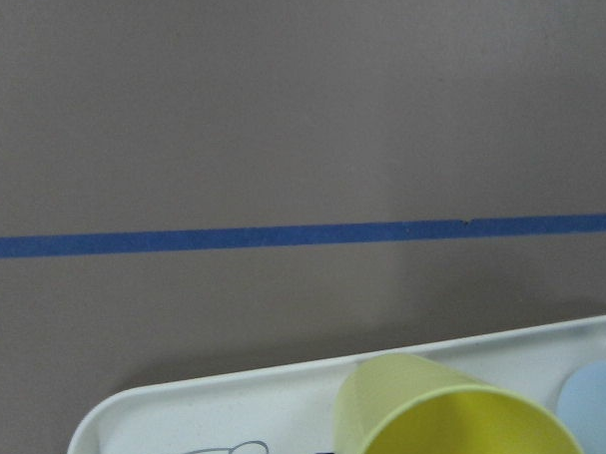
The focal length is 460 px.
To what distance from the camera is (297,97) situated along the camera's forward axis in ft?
0.903

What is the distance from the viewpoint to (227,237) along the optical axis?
261 millimetres

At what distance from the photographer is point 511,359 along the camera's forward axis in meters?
0.267

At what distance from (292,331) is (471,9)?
9.13 inches

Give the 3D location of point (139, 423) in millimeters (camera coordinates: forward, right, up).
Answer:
(235, -83, -100)

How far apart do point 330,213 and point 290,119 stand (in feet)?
0.198

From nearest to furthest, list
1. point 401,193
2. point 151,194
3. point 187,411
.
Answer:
point 187,411, point 151,194, point 401,193

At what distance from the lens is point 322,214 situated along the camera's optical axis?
0.272 m

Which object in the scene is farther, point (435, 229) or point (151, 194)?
point (435, 229)

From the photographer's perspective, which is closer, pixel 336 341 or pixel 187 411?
pixel 187 411

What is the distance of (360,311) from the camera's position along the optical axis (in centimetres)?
26.8

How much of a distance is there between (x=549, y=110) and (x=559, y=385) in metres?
0.171

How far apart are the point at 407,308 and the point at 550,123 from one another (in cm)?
15.3

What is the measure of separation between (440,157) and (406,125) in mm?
29

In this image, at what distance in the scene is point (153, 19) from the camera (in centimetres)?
26.8

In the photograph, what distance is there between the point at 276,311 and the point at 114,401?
0.306 feet

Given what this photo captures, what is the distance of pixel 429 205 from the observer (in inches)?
11.08

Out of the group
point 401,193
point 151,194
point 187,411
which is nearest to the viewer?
point 187,411

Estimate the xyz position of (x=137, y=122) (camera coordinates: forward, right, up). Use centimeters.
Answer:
(26.2, -9.3, 5.9)

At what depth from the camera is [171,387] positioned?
0.234 metres

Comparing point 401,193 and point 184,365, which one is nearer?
point 184,365

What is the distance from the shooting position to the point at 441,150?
0.285m

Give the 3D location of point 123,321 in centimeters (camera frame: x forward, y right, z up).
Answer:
(25.0, -9.7, -5.1)
